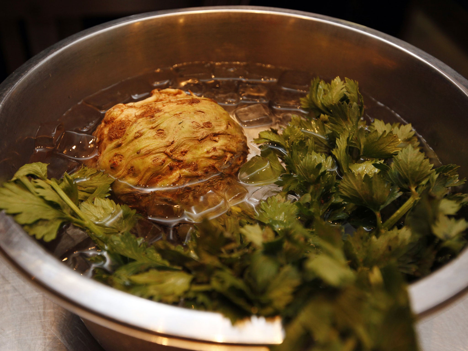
Let me know the length of the pale green celeriac skin near (167, 141).
A) 4.6 in
B) 3.3 in
Answer: A)
need distance the pale green celeriac skin near (167, 141) to the leaf stem near (76, 210)
A) 8.0 in
B) 2.5 in
C) 5.4 in
D) 3.7 in
Answer: D)
